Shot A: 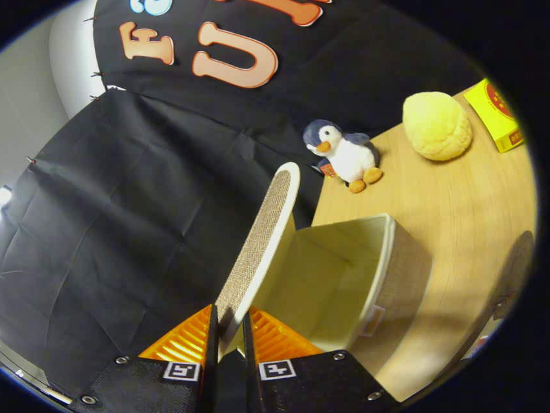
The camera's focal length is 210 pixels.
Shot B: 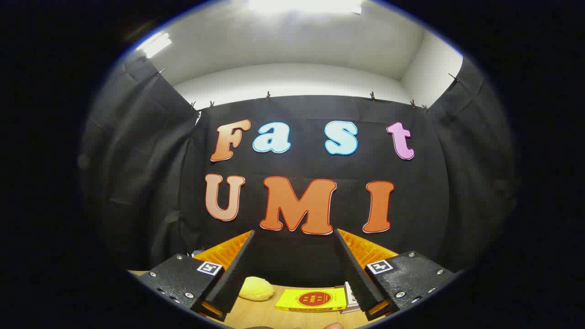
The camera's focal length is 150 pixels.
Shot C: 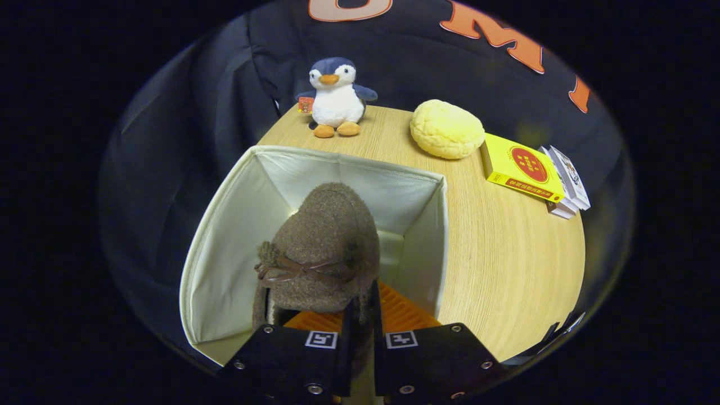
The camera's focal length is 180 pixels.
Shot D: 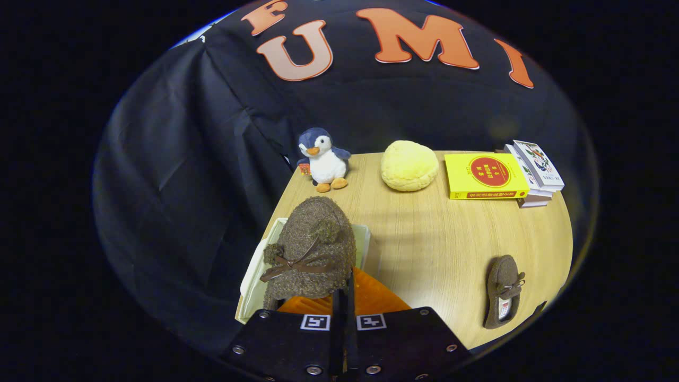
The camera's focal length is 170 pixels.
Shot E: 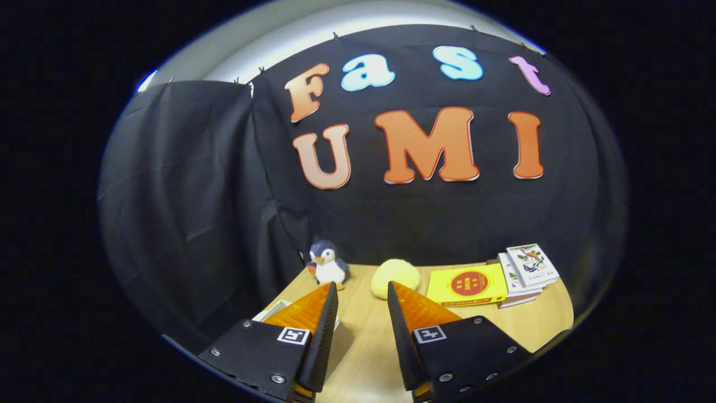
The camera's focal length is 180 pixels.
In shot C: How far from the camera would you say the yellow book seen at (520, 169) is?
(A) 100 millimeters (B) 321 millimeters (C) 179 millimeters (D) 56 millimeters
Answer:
(B)
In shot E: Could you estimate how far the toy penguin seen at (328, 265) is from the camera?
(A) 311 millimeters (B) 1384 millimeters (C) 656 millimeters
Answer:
(C)
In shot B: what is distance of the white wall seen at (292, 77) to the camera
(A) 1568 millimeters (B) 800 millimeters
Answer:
(A)
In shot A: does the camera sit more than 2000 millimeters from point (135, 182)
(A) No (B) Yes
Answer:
(A)
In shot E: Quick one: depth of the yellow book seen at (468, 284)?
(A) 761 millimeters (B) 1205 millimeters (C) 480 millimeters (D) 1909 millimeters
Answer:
(C)
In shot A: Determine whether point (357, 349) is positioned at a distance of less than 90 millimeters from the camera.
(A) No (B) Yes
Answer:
(A)
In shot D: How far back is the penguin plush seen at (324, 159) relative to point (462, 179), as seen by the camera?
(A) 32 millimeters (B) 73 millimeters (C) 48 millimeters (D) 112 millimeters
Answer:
(D)
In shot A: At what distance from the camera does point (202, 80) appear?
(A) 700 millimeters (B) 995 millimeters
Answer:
(A)
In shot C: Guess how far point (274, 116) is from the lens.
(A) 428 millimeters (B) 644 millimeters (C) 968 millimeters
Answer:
(B)
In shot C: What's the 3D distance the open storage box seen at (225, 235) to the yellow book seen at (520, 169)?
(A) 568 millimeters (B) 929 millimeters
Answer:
(A)
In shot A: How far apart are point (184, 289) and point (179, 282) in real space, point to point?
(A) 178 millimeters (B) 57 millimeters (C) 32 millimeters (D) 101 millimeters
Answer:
(C)
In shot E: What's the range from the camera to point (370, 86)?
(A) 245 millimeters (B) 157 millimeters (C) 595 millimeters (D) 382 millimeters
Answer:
(C)
